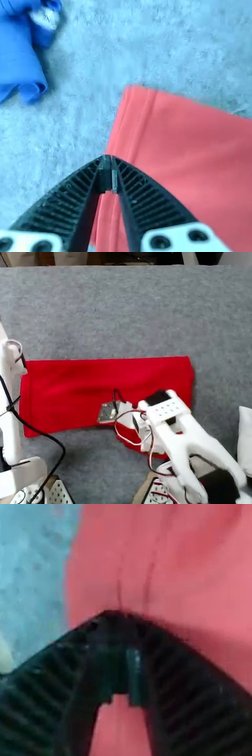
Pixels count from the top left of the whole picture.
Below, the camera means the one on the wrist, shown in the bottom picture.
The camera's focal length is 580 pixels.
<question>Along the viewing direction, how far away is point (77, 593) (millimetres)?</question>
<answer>125</answer>
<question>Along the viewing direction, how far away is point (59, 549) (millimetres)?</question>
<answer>119</answer>
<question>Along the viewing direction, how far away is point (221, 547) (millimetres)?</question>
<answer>109</answer>
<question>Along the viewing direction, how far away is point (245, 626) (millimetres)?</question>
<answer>119</answer>
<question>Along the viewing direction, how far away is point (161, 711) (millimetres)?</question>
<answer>105</answer>
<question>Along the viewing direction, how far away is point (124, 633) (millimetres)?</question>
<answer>123</answer>
